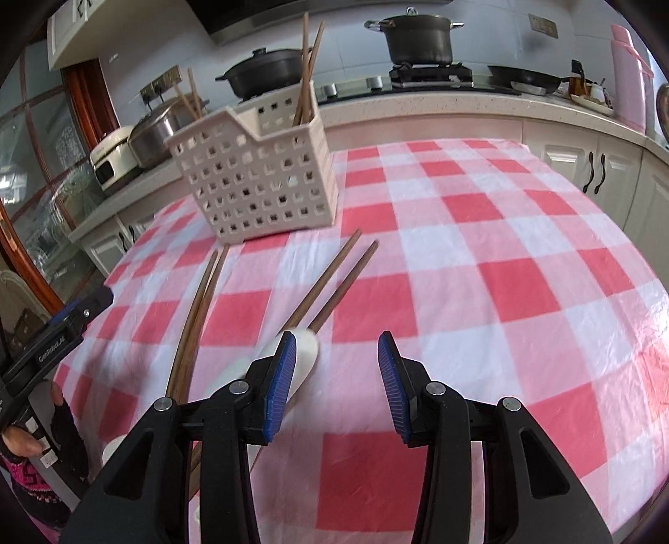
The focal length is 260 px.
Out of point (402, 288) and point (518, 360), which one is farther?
point (402, 288)

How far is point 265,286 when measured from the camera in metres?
0.22

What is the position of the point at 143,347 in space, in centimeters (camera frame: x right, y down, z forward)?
(-19.1, 7.1, 19.6)

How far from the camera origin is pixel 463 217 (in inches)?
8.90

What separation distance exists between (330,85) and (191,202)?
0.40 metres

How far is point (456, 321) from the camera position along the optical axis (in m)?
0.15

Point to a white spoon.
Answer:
[301, 356]

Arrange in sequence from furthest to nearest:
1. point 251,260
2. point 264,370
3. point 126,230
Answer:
point 126,230, point 251,260, point 264,370

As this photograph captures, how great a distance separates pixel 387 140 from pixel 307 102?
0.27 meters

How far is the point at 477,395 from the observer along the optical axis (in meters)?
0.11

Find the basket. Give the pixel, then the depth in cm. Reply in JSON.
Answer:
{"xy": [259, 188], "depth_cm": 23.3}

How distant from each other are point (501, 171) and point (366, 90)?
0.36 meters

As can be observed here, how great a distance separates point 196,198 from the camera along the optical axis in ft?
0.78

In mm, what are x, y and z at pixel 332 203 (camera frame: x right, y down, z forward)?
(-4, -75, 257)

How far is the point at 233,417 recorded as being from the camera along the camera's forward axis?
0.197 feet

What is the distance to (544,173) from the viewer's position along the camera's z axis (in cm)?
26.4

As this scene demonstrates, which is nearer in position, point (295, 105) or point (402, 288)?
point (402, 288)

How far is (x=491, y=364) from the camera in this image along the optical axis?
123 mm

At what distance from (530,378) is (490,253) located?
4.32 inches
